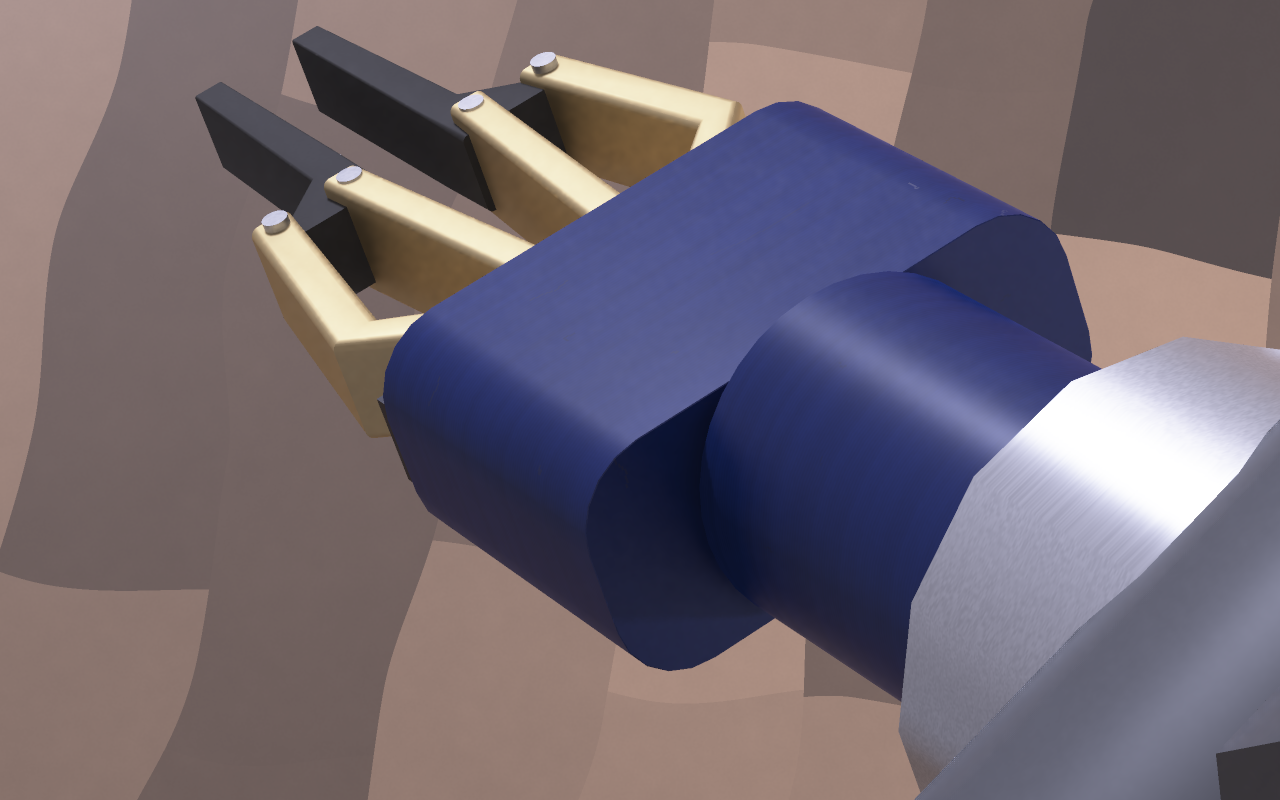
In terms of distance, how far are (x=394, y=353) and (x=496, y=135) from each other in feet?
0.237

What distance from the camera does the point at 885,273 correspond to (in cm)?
71.4

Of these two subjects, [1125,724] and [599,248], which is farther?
[599,248]

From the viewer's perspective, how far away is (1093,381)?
645 mm

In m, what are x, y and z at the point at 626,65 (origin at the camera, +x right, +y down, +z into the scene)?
(-0.004, -0.087, 1.269)

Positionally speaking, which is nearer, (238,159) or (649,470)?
(649,470)

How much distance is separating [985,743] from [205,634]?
640 mm

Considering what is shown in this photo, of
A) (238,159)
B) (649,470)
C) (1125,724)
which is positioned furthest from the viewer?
(238,159)

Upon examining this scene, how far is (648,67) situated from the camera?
126.9 cm

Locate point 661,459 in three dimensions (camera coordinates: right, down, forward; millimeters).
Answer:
(3, 9, 709)

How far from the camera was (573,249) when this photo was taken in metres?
0.754

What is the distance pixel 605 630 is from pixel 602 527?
0.067 ft

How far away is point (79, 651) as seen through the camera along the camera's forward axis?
1.222 metres

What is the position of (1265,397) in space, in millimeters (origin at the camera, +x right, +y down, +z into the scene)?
(81, 0, 635)

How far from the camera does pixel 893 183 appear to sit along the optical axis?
0.742 metres

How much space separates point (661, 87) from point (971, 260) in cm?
10.0

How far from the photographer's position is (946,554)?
2.104ft

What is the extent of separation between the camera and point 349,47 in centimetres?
86.0

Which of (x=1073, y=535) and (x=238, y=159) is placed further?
(x=238, y=159)

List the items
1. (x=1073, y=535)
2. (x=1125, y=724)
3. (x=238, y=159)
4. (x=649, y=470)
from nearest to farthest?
(x=1125, y=724) < (x=1073, y=535) < (x=649, y=470) < (x=238, y=159)

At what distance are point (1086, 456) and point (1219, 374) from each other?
0.90 inches

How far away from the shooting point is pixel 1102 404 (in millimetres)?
639

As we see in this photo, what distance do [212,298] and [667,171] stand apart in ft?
1.630
